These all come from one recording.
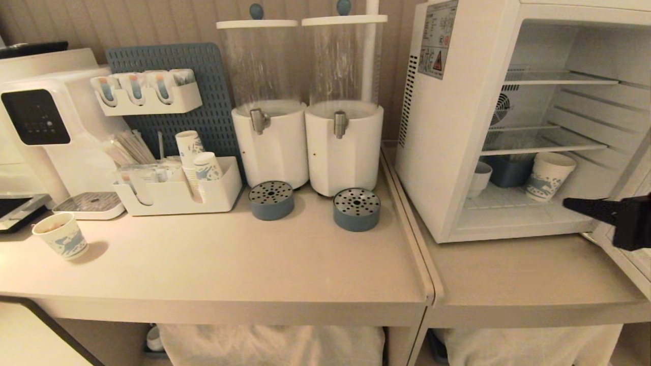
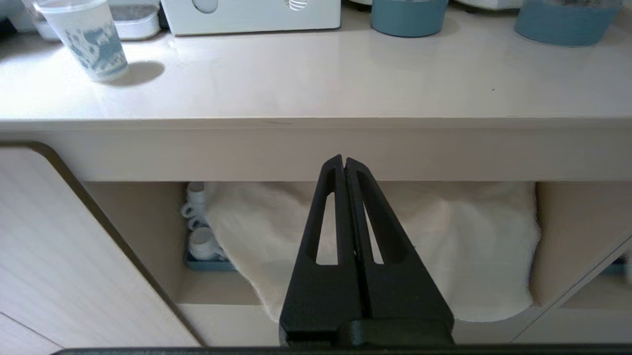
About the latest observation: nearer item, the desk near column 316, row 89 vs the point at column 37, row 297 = desk near column 316, row 89
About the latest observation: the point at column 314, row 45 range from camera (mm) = 482
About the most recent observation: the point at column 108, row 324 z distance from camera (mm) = 757
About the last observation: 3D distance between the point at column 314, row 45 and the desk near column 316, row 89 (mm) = 132
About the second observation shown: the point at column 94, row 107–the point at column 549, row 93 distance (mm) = 527
